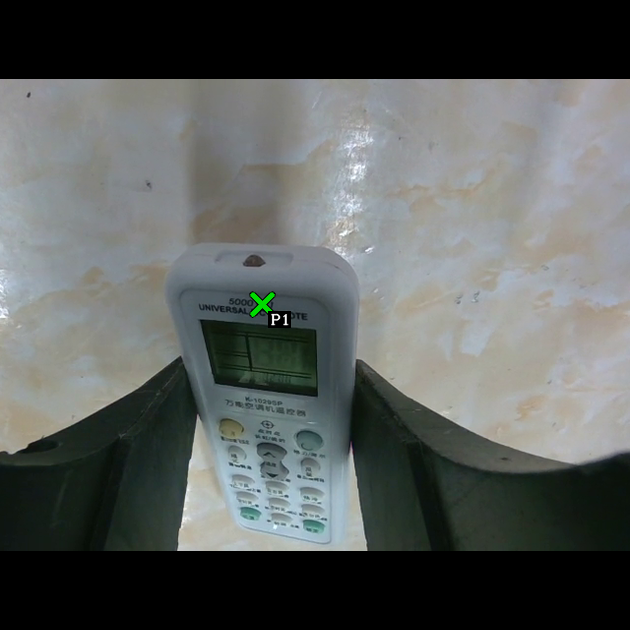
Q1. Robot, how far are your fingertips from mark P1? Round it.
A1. ~0.06 m.

